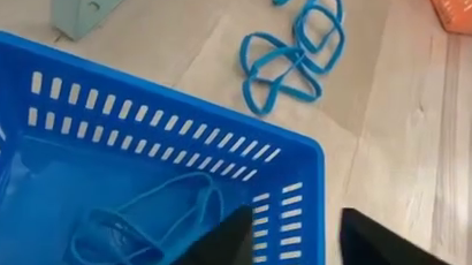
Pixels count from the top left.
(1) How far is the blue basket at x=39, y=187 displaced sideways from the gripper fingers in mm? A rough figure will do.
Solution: left 115
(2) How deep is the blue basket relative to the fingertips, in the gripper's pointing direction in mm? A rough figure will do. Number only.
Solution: 64
